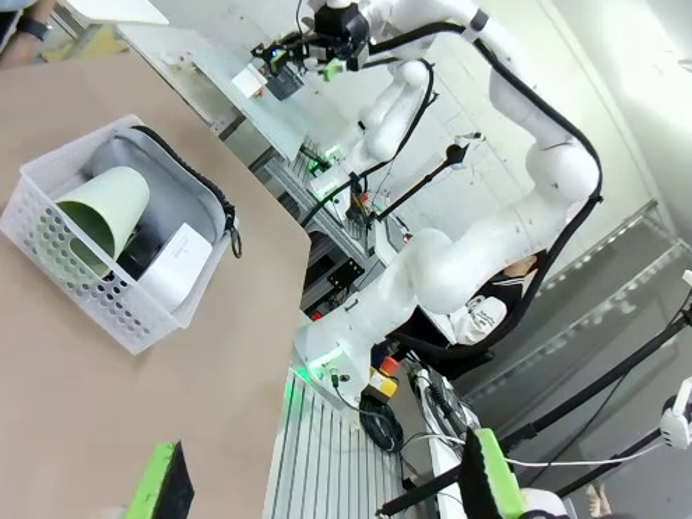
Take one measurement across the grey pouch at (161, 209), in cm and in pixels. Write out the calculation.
True span: about 10.3 cm
Opposite edges: (140, 231), (198, 173)
Apparent span = sqrt((198 - 140)^2 + (231 - 173)^2) = 82 px
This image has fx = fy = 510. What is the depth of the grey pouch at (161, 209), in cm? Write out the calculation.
Depth = focal length * true span / apparent span = 510 * 10.3 / 82 = 64.1 cm
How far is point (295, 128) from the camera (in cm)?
223.1
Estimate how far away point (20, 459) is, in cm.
32.8
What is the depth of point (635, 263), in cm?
312.9
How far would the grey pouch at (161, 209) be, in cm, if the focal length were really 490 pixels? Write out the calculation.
Depth = focal length * true span / apparent span = 490 * 10.3 / 82 = 61.5 cm
